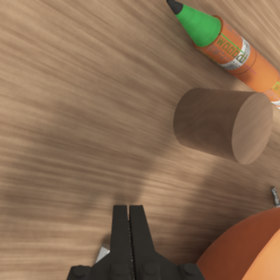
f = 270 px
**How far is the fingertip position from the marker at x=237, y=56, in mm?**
approximately 100 millimeters

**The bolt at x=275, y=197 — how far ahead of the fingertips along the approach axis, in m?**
approximately 0.079 meters

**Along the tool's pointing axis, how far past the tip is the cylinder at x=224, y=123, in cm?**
approximately 0.8 centimeters

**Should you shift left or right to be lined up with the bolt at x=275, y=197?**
right

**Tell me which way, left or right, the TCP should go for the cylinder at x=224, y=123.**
right

